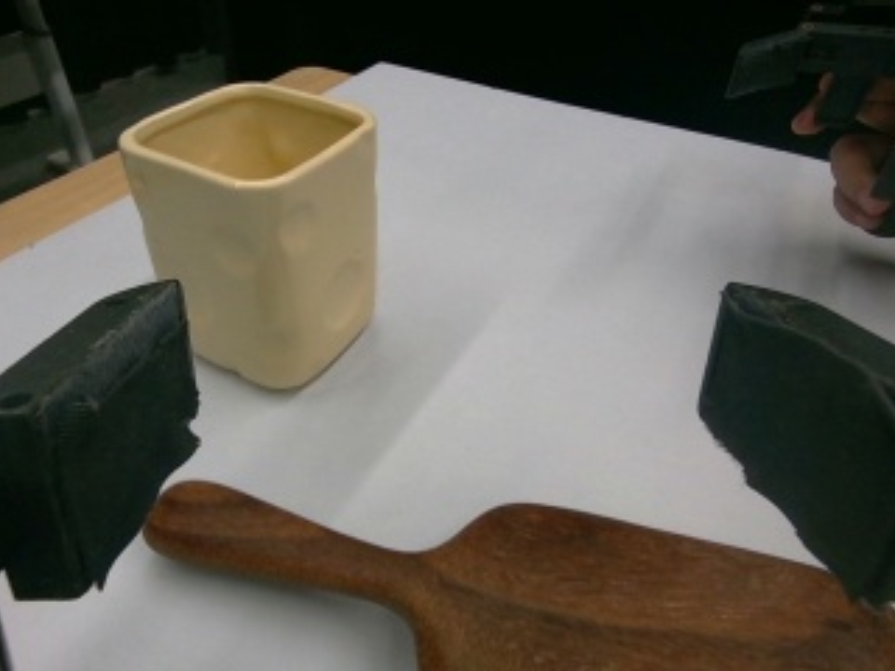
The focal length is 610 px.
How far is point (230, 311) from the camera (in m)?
0.249
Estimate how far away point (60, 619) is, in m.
0.202
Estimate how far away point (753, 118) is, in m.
0.536
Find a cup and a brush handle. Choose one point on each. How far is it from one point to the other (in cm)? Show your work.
Cup: pixel (250, 160), depth: about 28.8 cm
Brush handle: pixel (219, 529), depth: about 20.2 cm
Difference in the image plane: about 14.8 cm
Depth difference = 28.8 - 20.2 = 8.6 cm
Distance = sqrt(difference in the image plane^2 + depth difference^2) = sqrt(14.8^2 + 8.6^2) = 17.1 cm
